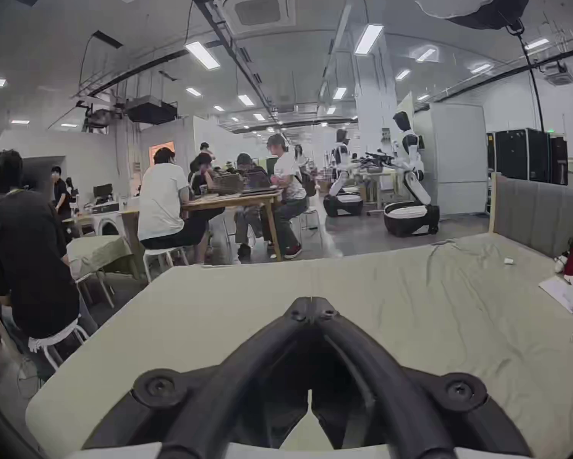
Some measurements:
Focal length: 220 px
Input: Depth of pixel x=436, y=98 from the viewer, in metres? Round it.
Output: 5.94 m
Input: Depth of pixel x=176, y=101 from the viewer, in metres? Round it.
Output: 5.96 m
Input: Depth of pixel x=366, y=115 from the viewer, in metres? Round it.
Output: 5.09 m
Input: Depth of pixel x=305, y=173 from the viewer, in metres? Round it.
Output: 2.31 m
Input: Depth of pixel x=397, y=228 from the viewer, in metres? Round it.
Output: 2.42 m
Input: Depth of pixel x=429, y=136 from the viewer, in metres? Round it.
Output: 2.60 m
